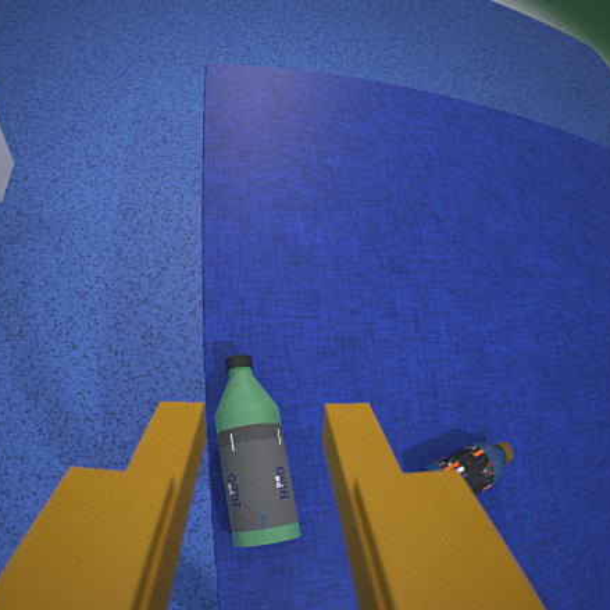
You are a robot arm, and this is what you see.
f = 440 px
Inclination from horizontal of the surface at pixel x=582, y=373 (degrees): 0
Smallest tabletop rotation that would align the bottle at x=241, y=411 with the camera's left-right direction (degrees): 79
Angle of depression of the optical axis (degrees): 60
